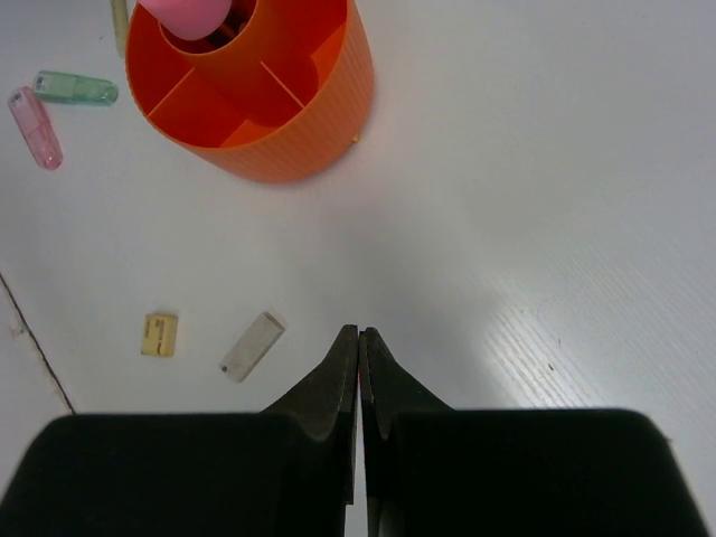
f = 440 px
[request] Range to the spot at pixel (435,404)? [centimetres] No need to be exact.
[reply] Roughly 8 centimetres.
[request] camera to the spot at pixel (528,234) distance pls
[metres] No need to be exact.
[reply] It's about 0.30 metres away.
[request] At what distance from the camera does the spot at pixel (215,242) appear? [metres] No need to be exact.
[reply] Roughly 0.35 metres.
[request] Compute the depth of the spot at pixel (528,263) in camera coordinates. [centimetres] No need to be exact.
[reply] I'd estimate 30 centimetres.
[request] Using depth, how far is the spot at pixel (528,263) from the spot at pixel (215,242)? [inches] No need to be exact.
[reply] My estimate is 9 inches.
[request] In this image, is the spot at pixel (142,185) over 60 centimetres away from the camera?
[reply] Nope
